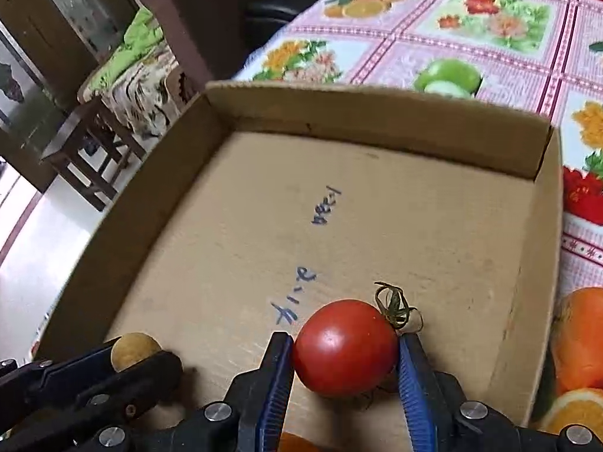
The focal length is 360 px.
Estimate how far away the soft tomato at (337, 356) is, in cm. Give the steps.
Real size ≈ 3.4 cm
Edges: (307, 387), (381, 313)
Apparent size = √((381 - 307)² + (387 - 313)²) = 105 px
Depth = focal length × real size / apparent size = 360 × 3.4 / 105 = 11.7 cm
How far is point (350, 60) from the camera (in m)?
0.240
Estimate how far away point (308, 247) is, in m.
0.167
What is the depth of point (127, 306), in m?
0.179
